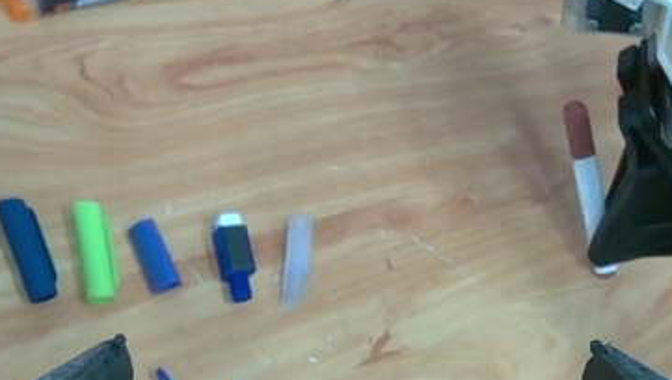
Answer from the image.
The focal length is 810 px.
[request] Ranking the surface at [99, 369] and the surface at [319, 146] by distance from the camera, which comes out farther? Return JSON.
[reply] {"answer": "surface at [319, 146]"}
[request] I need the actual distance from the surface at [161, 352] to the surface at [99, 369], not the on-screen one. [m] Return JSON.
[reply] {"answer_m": 0.208}
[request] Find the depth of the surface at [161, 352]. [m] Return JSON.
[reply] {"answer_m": 0.328}
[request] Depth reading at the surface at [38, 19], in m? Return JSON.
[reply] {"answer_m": 0.372}
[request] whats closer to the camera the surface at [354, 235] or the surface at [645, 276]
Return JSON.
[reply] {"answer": "surface at [354, 235]"}
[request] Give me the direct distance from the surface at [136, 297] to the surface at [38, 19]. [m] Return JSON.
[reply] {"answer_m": 0.135}
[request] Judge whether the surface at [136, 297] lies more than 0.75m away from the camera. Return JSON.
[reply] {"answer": false}
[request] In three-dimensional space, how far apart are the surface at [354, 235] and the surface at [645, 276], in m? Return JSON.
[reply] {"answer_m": 0.209}
